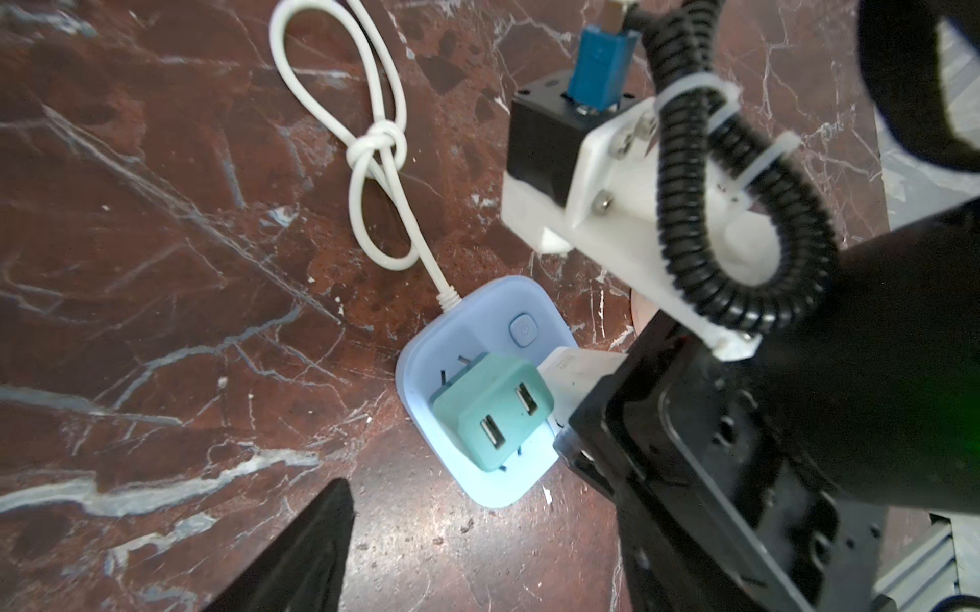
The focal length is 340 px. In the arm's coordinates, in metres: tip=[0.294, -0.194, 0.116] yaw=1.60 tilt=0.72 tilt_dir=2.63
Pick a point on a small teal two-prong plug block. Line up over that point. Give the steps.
Small teal two-prong plug block: at (495, 402)
Spot straight below the gripper: (404, 428)
Gap right in the image ≈ 0.019 m
Gap up in the image ≈ 0.020 m
Image right, in the arm's axes = (cos(yaw), sin(yaw)) = (cos(1.60), sin(1.60)) = (-0.029, 1.000)
Image up, in the arm's axes = (-sin(yaw), cos(yaw)) = (-1.000, -0.029)
Move = gap right · image right + gap up · image up = 0.019 · (-0.029, 1.000) + 0.020 · (-1.000, -0.029) = (-0.021, 0.018) m
Target = tip + move = (0.294, -0.194) + (-0.021, 0.018) = (0.273, -0.176) m
Length of the move = √((-0.021)² + 0.018²) = 0.028 m
Lined up before the move (within 0.02 m)? 0.028 ≥ 0.02, so no
